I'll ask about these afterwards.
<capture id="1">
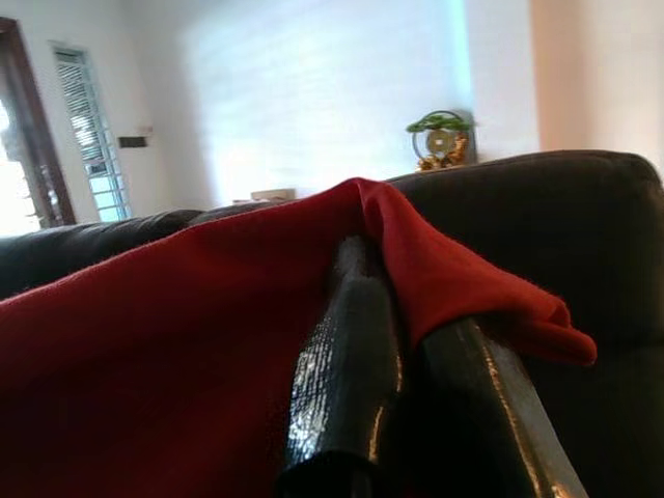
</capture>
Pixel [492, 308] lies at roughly 2.5 in from the camera.
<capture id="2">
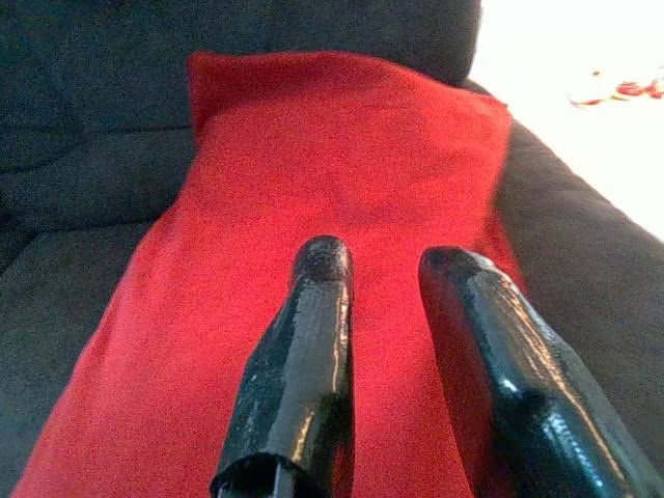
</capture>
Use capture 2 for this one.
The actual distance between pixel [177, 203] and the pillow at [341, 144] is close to 6.8 in.
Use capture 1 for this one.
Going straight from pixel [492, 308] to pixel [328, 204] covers 1.9 in.
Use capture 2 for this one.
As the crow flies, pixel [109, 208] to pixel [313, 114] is 12.0 in.
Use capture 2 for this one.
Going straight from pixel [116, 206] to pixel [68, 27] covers 8.4 in.
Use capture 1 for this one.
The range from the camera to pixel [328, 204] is 3.9 in.
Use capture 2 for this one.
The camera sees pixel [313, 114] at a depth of 17.7 in.
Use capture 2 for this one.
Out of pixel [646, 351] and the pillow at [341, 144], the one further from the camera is the pillow at [341, 144].
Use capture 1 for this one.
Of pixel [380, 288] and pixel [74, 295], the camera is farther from pixel [74, 295].
